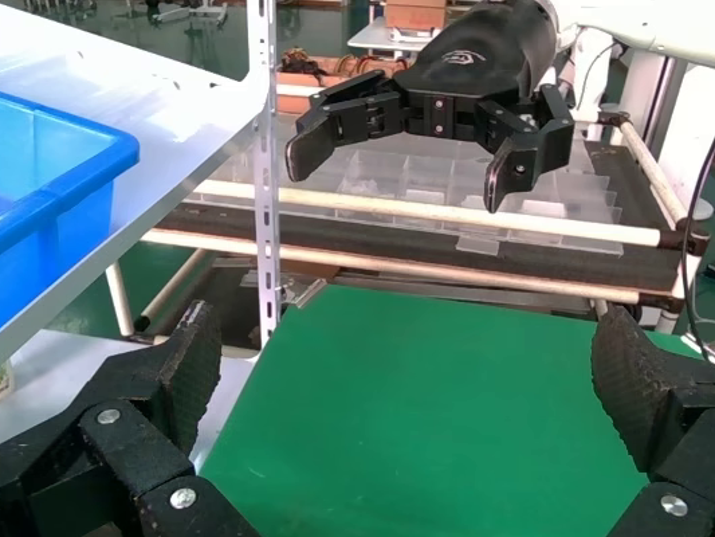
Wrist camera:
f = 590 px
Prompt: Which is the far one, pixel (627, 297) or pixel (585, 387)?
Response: pixel (627, 297)

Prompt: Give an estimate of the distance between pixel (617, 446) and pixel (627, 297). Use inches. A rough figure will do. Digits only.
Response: 17

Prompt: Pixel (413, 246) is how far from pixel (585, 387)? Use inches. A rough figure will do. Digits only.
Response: 18

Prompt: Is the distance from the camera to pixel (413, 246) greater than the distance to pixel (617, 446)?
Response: Yes

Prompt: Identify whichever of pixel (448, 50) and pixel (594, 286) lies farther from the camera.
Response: pixel (594, 286)

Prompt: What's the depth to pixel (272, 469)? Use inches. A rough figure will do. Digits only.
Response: 23

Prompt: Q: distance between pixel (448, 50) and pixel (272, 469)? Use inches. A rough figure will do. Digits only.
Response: 17

